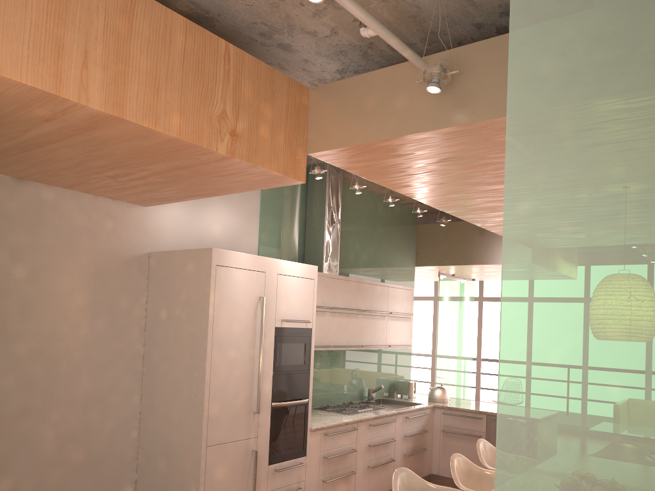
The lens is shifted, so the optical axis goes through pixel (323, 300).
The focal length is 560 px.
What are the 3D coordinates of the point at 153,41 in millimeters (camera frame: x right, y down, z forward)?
(-756, -1153, 2518)

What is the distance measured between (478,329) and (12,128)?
33.8 ft

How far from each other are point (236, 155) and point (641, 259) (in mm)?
2096

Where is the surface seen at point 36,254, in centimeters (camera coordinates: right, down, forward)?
(-187, -30, 368)

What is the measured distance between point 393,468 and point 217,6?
4.60 m

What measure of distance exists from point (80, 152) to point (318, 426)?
296 cm

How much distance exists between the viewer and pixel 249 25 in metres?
3.09

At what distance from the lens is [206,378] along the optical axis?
3885 millimetres

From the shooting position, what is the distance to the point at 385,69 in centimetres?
307

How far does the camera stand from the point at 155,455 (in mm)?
4166

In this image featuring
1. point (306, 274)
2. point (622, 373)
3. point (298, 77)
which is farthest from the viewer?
point (306, 274)

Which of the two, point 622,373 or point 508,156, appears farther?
point 508,156

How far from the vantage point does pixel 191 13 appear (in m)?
3.00

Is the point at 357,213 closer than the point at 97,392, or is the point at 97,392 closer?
the point at 97,392

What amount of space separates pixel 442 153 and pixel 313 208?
8.54 feet

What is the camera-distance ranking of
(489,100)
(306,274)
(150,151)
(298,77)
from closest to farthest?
(489,100) < (150,151) < (298,77) < (306,274)

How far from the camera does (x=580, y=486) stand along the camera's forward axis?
1.38 metres

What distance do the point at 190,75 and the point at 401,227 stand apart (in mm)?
4981

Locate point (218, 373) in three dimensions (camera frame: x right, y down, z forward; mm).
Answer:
(-738, 516, 3969)

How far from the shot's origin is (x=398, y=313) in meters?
6.48

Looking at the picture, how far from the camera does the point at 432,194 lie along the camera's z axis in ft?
13.9

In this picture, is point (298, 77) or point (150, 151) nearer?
point (150, 151)

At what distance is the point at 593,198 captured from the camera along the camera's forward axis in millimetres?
1405
